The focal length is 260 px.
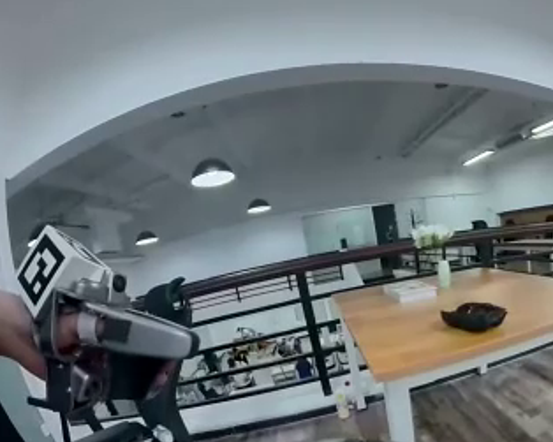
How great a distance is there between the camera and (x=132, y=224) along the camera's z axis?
21.765 feet

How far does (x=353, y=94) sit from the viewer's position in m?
4.197

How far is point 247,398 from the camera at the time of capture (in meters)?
1.603

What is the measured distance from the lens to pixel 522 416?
712 millimetres

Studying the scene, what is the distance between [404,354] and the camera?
19.18 inches

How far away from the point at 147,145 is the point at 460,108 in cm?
530.1

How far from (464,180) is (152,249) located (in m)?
7.889

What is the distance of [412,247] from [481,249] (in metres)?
0.559

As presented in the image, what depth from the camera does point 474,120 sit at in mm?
4509

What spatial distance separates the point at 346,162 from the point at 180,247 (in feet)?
14.095

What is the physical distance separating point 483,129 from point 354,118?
2.893 m

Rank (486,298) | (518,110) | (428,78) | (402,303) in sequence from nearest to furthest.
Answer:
(486,298) → (402,303) → (428,78) → (518,110)

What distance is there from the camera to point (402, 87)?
393.5 cm

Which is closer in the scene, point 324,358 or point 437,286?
point 437,286

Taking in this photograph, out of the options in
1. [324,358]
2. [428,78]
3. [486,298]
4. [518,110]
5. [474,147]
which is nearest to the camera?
[486,298]

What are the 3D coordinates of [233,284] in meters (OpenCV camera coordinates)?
(-0.260, 0.357, 1.580)

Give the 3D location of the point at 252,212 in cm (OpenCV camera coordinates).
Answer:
(-53.4, -20.1, 637.5)

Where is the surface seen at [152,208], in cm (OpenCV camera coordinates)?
(-290.8, -38.3, 659.9)

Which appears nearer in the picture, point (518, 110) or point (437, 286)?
point (437, 286)

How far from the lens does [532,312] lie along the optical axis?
1.611 feet

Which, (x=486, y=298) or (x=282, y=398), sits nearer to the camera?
(x=486, y=298)

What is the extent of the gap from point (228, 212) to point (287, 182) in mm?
1501

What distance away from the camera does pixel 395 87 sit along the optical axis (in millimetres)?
3942
